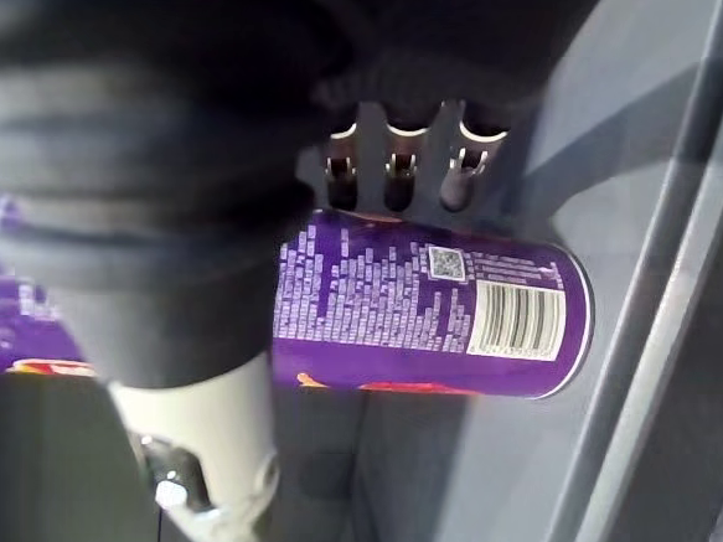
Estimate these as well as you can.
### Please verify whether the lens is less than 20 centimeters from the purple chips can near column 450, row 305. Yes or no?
Yes.

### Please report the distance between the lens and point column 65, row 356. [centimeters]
9.9 centimeters.

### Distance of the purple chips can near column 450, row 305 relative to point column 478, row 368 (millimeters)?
25 millimeters.

